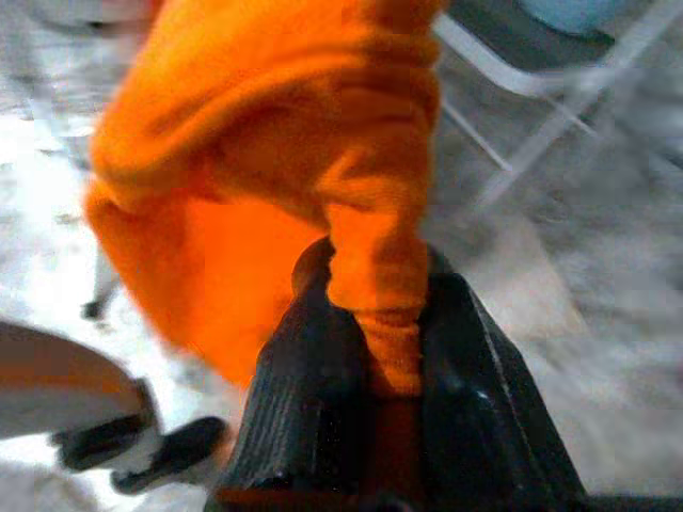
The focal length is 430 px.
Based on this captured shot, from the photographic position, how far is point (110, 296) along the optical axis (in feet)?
2.876

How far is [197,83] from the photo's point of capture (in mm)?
67

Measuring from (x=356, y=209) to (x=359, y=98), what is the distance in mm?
16

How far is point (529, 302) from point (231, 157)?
970 millimetres

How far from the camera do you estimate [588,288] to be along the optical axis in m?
0.962

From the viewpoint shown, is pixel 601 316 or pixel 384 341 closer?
pixel 384 341

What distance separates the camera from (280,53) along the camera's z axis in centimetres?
6.1

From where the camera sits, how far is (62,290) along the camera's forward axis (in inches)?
34.72

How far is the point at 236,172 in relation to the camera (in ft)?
0.240

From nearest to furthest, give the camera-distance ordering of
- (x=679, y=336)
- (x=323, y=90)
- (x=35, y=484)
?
(x=323, y=90) → (x=35, y=484) → (x=679, y=336)

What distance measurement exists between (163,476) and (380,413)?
2.181ft

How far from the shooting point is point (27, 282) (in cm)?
88.6

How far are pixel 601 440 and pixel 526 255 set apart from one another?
1.317 ft

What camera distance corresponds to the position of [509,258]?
0.991m

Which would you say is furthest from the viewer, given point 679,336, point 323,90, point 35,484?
point 679,336

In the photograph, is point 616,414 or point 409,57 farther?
point 616,414

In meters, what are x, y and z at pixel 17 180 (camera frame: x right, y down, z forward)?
(-0.779, -0.170, 1.033)

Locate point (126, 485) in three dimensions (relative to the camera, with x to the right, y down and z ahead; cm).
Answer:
(-28.3, 31.0, 56.5)

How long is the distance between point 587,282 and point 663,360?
0.208 m

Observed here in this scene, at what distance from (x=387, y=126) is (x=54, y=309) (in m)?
0.993

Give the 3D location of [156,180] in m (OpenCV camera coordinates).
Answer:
(-0.034, -0.013, 0.079)

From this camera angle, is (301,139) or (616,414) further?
(616,414)

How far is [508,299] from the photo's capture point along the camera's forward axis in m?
0.934
